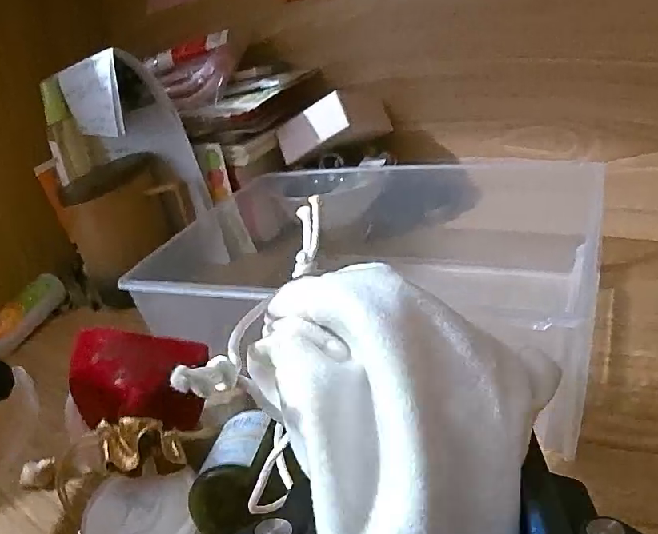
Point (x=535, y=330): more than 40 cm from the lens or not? No
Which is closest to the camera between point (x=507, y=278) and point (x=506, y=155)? point (x=507, y=278)
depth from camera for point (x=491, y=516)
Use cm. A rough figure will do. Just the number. 8
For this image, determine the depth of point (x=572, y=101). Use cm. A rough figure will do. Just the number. 34
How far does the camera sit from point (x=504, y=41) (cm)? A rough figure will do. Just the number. 35
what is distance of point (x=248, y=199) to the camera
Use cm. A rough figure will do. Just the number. 38
